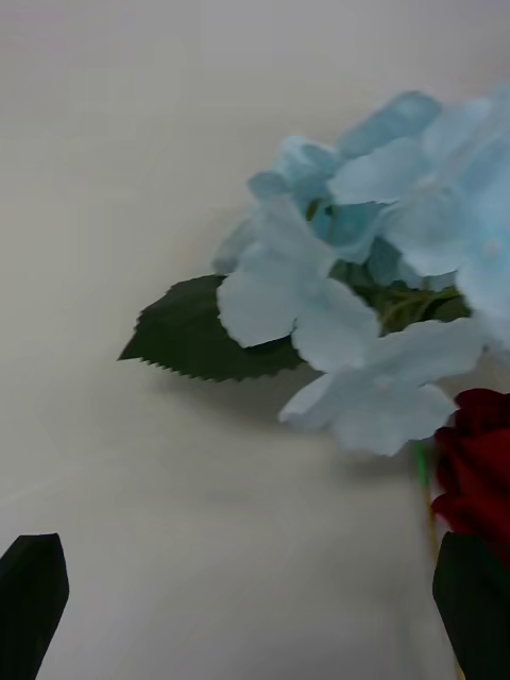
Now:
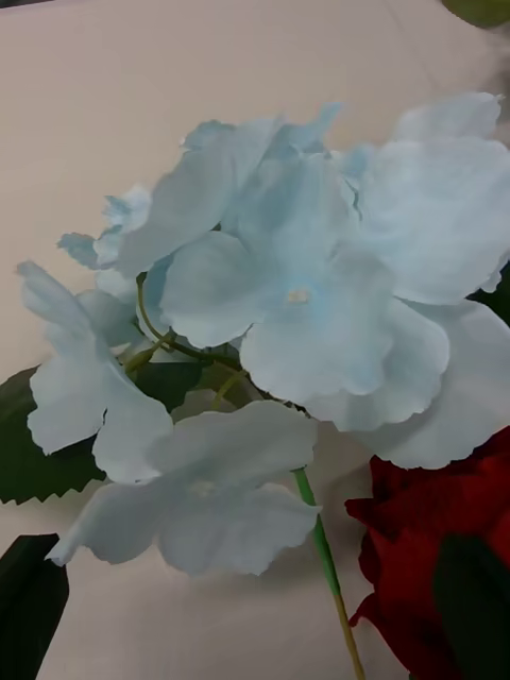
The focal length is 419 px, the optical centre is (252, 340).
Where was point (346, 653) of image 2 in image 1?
[419, 536]
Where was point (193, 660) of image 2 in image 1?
[301, 525]
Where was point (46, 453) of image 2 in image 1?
[243, 346]
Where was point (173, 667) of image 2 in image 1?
[286, 528]
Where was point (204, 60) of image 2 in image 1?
[339, 10]
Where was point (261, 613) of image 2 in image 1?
[356, 499]
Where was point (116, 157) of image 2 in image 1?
[254, 101]
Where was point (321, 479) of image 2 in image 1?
hidden
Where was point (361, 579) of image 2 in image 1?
[436, 484]
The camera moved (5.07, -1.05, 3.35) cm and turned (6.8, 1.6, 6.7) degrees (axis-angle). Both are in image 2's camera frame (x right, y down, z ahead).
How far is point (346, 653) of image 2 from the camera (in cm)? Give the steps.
In image 1: (419, 536)
Lens distortion: too large to triangulate
Estimated depth ≈ 15.5 cm
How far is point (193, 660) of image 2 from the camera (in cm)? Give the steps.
In image 1: (301, 525)
Lens distortion: too large to triangulate
Estimated depth ≈ 15.1 cm
